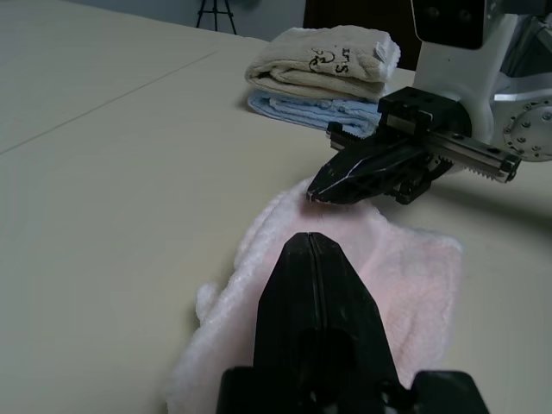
dist the towel at 413,284 to pixel 207,385 in centimetres?
13.3 cm
Need depth of the towel at 413,284 from the camera. I need it in centimetres.
20.4 cm
How far is pixel 100,107 from where the picture was taken in centimetres?
41.1 cm
Guess how far pixel 207,385 is from the lens. I need it in centimetres.
13.1 cm
How far into the scene is pixel 438,12, counting from the camera in centimetres?
19.9 cm
which is deeper pixel 88,269 or pixel 83,103
pixel 83,103
Does the camera see pixel 371,178 from a shorter distance than pixel 322,310? Yes or no?
no
Estimate how far pixel 438,12 lies from pixel 322,310 in the physical scene. I need it in centimetres.
20.3 cm
